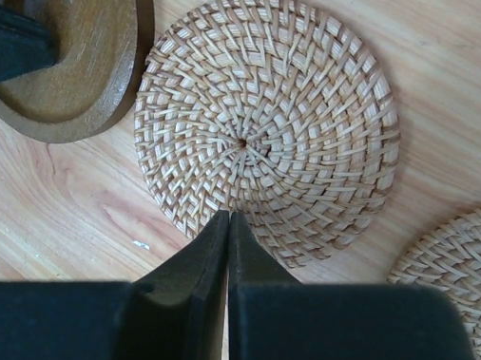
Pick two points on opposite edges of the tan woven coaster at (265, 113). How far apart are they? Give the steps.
Physical size: about 10.3 cm
Opposite edges: (140, 88), (396, 163)
Apparent size = sqrt((396 - 140)^2 + (163 - 88)^2) = 267 px
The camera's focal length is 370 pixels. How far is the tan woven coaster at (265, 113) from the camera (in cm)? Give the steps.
Distance from the camera = focal length * physical size / apparent size = 370 * 10.3 / 267 = 14.3 cm
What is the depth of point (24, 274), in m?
0.227
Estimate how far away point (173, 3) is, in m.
0.142
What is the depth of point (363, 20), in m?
0.120
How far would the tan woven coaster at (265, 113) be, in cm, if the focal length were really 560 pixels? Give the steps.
Distance from the camera = focal length * physical size / apparent size = 560 * 10.3 / 267 = 21.6 cm
